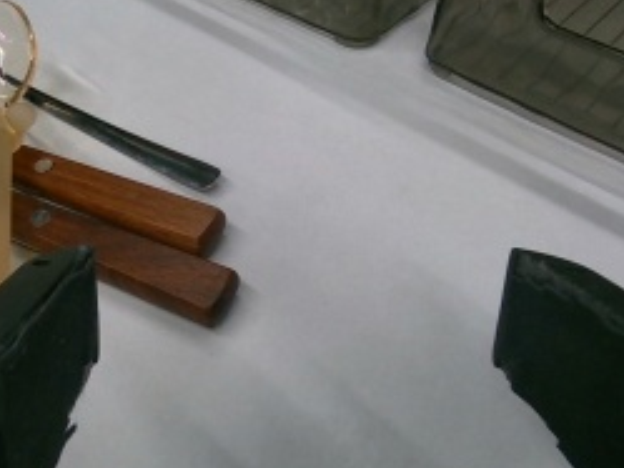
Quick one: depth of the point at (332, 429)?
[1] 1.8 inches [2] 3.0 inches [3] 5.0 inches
3
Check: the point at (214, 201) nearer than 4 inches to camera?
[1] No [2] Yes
1
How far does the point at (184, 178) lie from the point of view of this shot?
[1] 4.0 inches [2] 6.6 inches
2
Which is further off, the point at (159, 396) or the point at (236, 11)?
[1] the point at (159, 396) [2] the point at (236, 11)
2
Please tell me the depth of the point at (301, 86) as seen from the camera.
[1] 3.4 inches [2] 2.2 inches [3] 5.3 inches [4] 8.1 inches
4
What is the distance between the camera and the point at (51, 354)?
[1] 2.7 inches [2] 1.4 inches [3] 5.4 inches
1
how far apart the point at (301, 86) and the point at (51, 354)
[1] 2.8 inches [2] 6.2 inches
2
